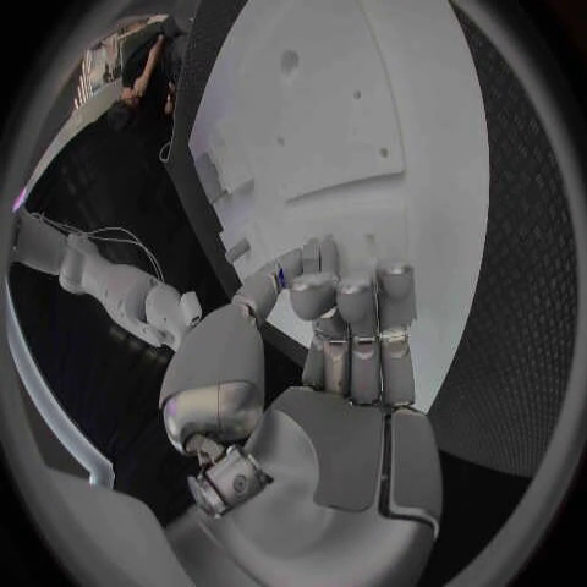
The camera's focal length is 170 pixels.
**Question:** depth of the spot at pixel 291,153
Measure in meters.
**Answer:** It's roughly 0.115 meters from the lens.

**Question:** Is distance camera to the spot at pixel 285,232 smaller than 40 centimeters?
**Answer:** yes

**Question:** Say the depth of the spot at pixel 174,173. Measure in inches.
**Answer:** Around 15.6 inches.

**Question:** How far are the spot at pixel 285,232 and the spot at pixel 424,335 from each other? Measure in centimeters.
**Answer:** About 16.1 centimeters, straight-line.

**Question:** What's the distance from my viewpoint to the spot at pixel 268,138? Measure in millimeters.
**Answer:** Roughly 126 millimeters.

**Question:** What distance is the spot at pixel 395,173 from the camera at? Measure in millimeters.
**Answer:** It's roughly 81 millimeters from the lens.

